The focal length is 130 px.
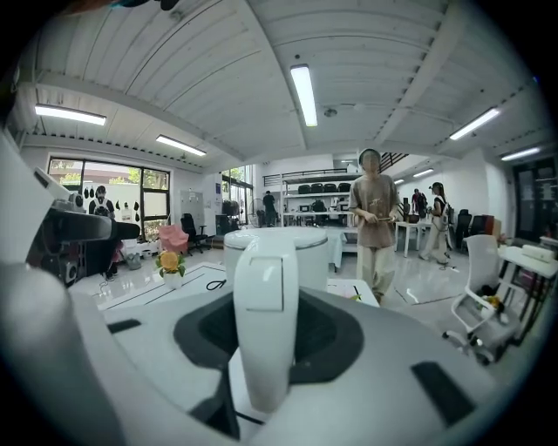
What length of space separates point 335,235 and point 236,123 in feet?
9.025

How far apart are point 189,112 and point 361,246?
3146 mm

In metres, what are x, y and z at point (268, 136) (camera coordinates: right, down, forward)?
(-0.103, -2.019, 2.742)

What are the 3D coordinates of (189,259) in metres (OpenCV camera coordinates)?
(-2.060, 0.896, 2.866)

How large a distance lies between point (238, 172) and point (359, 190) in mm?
5183

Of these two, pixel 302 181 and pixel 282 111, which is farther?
pixel 302 181

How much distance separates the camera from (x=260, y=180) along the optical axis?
19.188ft

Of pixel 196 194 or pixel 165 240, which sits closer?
pixel 165 240

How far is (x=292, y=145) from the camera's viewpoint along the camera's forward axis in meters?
3.180

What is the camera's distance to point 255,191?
570.8cm

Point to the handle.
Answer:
[261,331]

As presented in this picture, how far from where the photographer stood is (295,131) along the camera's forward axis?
255.2 centimetres

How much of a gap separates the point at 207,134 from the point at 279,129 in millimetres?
1586

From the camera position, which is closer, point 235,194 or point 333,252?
point 333,252

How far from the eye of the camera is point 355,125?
210.8 cm

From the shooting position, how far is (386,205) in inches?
38.62

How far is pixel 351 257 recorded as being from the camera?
2.608 meters

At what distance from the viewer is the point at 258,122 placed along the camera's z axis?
2.194 meters
